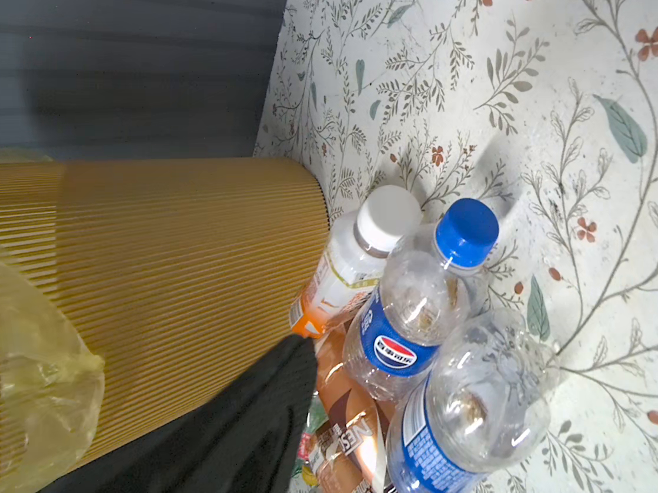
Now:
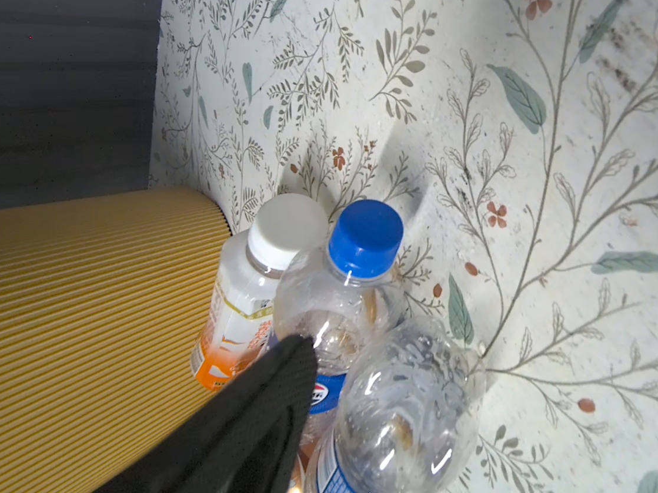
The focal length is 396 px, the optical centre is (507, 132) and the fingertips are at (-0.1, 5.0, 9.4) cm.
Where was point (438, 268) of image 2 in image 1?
[522, 268]
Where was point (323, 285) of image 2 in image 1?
[421, 268]
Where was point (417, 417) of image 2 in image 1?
[496, 398]
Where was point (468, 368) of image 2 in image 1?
[543, 363]
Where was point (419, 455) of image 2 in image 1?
[489, 432]
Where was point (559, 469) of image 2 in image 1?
[620, 471]
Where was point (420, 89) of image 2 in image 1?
[524, 106]
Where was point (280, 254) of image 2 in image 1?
[382, 235]
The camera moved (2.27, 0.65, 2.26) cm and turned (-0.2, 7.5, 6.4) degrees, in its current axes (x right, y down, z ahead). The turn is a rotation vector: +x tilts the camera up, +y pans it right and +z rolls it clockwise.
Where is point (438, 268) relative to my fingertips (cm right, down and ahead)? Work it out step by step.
In image 1: (522, 268)
Lens distortion: small
Corrected for the turn = (522, 268) rotated by (0.2, -7.5, -6.4) degrees = (485, 267)
Parallax in x = 485 - 438 = 47 px
Pixels from centre = 485 - 507 = -22 px
Depth = (focal length × move right - pixels from centre × move ahead) / parallax = (396 × 2.27 - (-22) × 2.26) / 47 = (898.92 - (-49.72)) / 47 = 948.64 / 47 = 20.2 cm
Right of the camera ≈ -3.5 cm
Down from the camera ≈ 6.5 cm
From the fingertips = (right, down, depth) - fingertips = (-3.5, 6.5, 20.2) - (-0.1, 5.0, 9.4) = (-3.4, 1.5, 10.8) cm
Between the fingers? no
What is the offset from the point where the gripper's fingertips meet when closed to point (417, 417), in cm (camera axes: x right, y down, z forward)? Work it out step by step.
In image 1: (496, 398)
Lens distortion: small
Corrected for the turn = (496, 398) rotated by (0.2, -7.5, -6.4) degrees = (474, 400)
Parallax in x = 474 - 417 = 57 px
Pixels from centre = 474 - 507 = -33 px
Depth = (focal length × move right - pixels from centre × move ahead) / parallax = (396 × 2.27 - (-33) × 2.26) / 57 = (898.92 - (-74.58)) / 57 = 973.5 / 57 = 17.1 cm
Right of the camera ≈ -3.9 cm
Down from the camera ≈ 11.6 cm
From the fingertips = (right, down, depth) - fingertips = (-3.9, 11.6, 17.1) - (-0.1, 5.0, 9.4) = (-3.8, 6.6, 7.7) cm
Between the fingers? no
